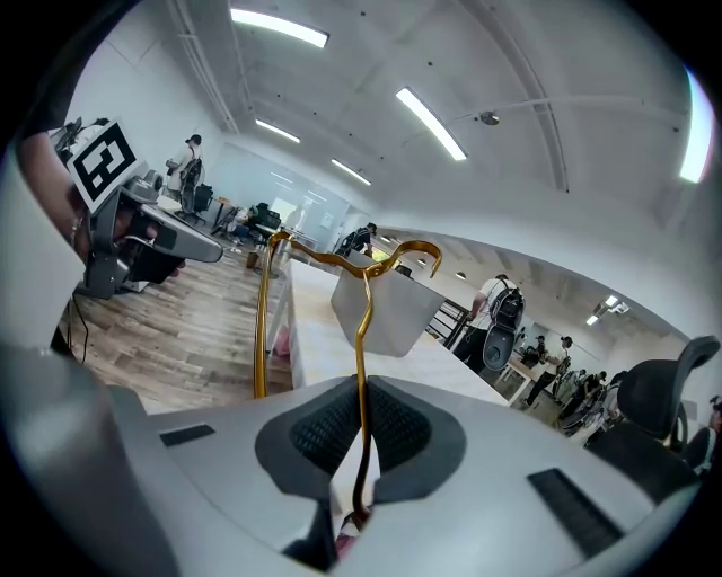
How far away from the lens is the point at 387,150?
399.8 centimetres

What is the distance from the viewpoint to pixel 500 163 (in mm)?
2289

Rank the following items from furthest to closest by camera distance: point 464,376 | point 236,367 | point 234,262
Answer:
point 234,262
point 236,367
point 464,376

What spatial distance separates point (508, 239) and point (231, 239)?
6.497m

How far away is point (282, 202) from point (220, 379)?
20.201ft

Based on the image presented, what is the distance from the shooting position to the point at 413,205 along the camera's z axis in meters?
4.764

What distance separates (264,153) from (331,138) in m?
2.354

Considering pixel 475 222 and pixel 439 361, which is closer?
pixel 439 361

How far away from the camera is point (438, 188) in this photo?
13.063 ft

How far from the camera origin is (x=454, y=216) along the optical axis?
3543 mm

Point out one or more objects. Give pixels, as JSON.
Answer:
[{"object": "wire", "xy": [361, 338]}]

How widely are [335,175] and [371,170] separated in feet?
4.358

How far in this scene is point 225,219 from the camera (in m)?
4.340

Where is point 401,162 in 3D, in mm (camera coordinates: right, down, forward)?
(1135, -3712, 4231)

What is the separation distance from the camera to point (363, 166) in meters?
5.376

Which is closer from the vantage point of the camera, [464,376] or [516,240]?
[464,376]

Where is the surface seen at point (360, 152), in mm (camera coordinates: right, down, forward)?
(-55, -4799, 5007)

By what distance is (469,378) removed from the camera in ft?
2.299
